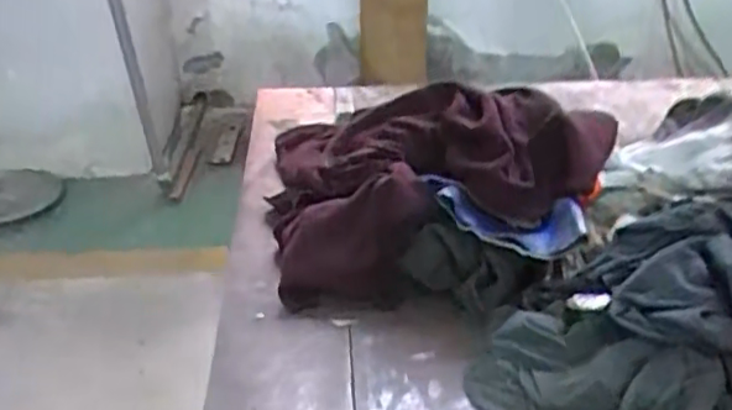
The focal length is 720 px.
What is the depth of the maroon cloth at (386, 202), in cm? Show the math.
Opposite edges: (273, 235), (618, 124)
Actual size ≈ 35.0 cm
Size in pixels = sqrt((618 - 273)^2 + (235 - 124)^2) = 362 px
Depth = focal length * actual size / size in pixels = 720 * 35.0 / 362 = 69.6 cm
